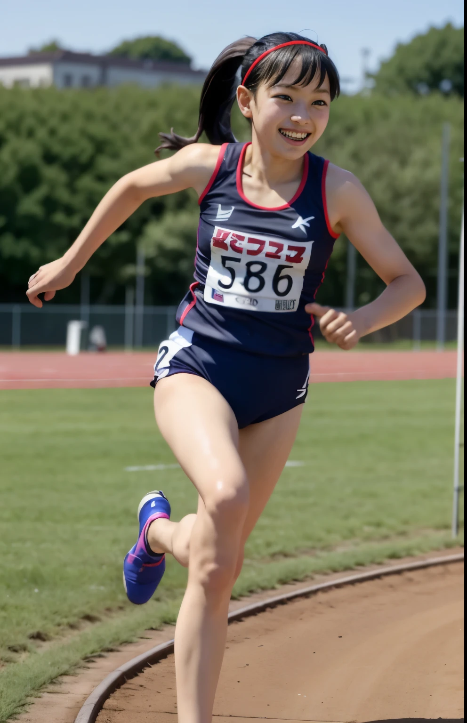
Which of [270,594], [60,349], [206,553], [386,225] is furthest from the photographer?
[386,225]

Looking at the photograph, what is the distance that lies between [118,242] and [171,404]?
141 feet

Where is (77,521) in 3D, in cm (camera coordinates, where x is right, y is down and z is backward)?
(-121, 124, -768)

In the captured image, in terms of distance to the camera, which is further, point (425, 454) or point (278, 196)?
point (425, 454)

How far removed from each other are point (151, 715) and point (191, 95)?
52.9 metres

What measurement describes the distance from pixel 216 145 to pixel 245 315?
2.43 feet

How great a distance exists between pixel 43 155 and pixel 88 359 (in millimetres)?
17931

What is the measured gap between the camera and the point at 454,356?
3756cm

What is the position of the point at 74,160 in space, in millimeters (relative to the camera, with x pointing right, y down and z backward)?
(-7549, -9511, -46875)

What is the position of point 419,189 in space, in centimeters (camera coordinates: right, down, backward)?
(897, -827, -4769)

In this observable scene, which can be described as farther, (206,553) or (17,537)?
(17,537)

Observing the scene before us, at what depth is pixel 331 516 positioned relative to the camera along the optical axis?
27.3 feet

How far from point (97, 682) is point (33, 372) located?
846 inches

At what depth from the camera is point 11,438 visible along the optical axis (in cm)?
1264

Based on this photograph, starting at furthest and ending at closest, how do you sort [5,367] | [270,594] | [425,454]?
[5,367], [425,454], [270,594]

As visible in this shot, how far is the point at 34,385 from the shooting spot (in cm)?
2138

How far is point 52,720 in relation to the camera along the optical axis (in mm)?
3854

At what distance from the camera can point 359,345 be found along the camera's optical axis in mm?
44156

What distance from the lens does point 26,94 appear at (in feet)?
161

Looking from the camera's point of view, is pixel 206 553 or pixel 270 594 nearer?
pixel 206 553

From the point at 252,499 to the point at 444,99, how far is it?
65676mm

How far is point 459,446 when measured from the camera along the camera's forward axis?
7.23 m

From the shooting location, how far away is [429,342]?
45.4 metres
